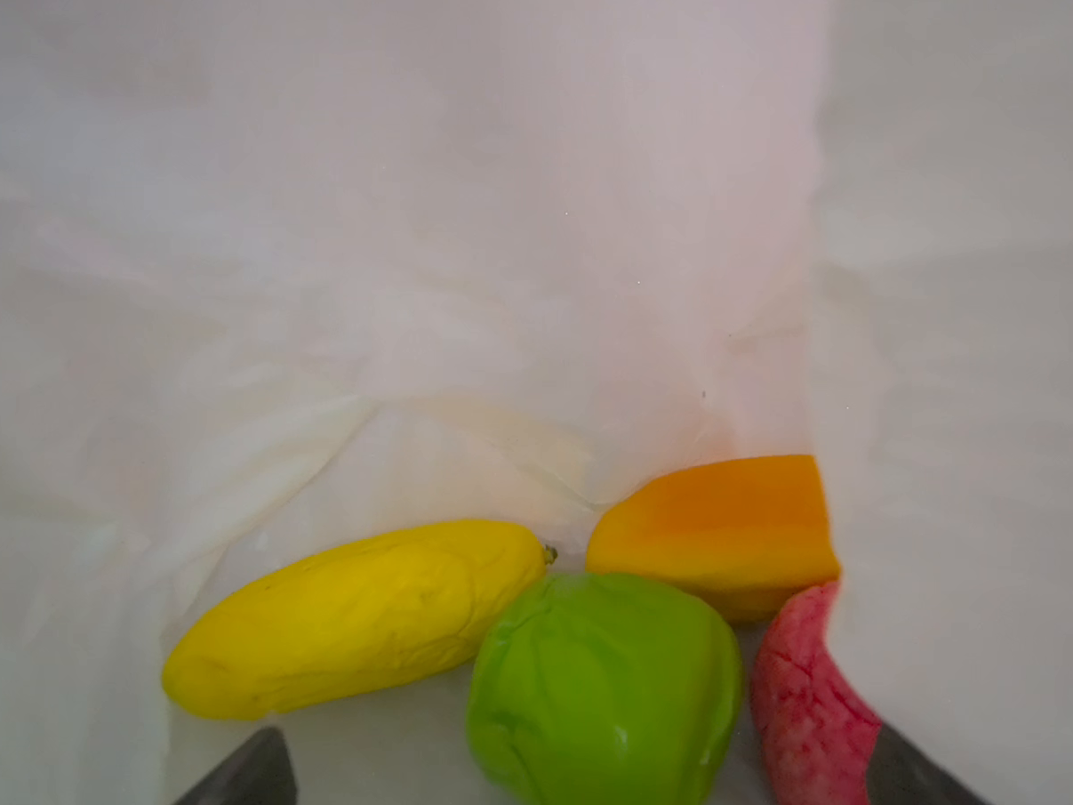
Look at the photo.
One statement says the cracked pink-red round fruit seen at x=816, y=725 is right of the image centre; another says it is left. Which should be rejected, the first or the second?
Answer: The second
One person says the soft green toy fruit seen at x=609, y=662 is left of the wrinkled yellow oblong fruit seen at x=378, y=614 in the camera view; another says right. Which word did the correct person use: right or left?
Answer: Right
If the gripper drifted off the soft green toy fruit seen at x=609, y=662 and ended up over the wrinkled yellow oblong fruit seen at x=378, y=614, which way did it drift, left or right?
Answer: Left
